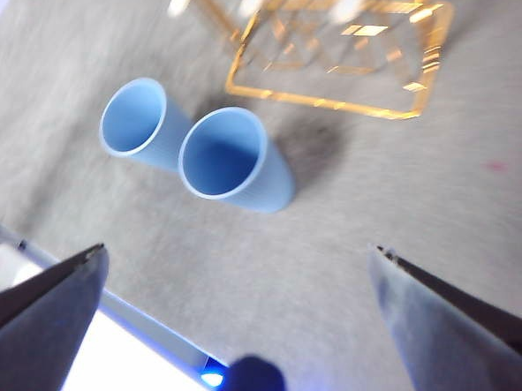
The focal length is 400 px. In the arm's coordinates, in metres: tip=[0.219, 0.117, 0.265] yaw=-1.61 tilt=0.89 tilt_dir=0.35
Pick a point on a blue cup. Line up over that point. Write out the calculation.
Blue cup: pixel (230, 163)
Going straight down, the gripper lands at: (366, 321)
Offset right in the image ≈ -0.114 m
Offset up in the image ≈ 0.153 m
Image right, in the arm's axes = (cos(yaw), sin(yaw)) = (cos(-1.61), sin(-1.61)) = (-0.039, -0.999)
Image up, in the arm's axes = (-sin(yaw), cos(yaw)) = (0.999, -0.039)
Move = offset right · image right + offset up · image up = -0.114 · (-0.039, -0.999) + 0.153 · (0.999, -0.039) = (0.157, 0.108) m
New position = tip + move = (0.219, 0.117) + (0.157, 0.108) = (0.376, 0.225) m
Length of the move = √(0.157² + 0.108²) = 0.191 m
Lined up already (within 0.02 m)? 0.191 ≥ 0.02, so no
